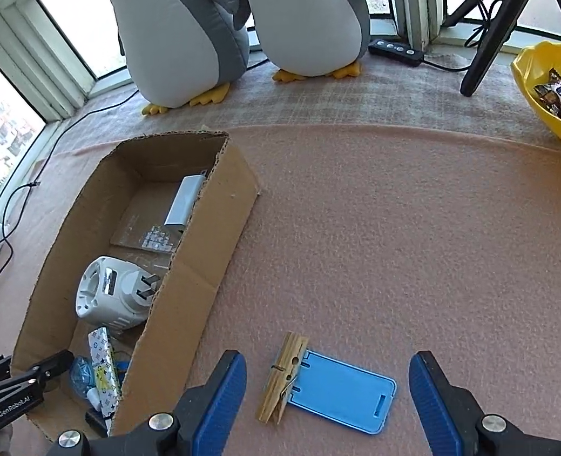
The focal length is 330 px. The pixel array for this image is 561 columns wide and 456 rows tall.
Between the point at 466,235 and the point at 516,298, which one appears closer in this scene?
the point at 516,298

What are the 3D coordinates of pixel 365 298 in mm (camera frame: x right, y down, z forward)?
(56, 46, 212)

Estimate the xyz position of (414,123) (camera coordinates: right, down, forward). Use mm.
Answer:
(121, -100, 282)

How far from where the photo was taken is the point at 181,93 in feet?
1.343

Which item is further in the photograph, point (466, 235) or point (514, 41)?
point (514, 41)

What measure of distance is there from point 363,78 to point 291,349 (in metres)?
0.296

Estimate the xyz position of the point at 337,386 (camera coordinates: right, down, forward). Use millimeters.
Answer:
(33, 95, 184)

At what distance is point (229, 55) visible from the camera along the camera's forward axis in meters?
0.376

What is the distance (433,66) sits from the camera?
32.1 cm

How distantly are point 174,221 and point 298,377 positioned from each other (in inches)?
5.66

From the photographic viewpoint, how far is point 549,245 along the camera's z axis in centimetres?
18.1

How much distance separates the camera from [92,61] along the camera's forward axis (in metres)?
0.598

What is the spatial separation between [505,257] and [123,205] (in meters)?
0.360

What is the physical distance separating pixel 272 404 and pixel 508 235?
198mm

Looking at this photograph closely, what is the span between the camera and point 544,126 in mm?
236

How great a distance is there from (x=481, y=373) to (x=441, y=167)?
16.2 centimetres

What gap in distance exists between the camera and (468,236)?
20.8 cm

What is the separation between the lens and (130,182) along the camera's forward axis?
344 mm

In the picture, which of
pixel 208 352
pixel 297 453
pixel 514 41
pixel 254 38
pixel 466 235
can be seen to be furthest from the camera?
pixel 254 38

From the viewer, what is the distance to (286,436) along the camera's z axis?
0.591 ft

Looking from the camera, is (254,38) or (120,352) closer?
(120,352)

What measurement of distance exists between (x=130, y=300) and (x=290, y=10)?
30.8 centimetres

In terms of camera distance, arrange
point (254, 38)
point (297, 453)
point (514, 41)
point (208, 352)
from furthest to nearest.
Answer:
1. point (254, 38)
2. point (514, 41)
3. point (208, 352)
4. point (297, 453)
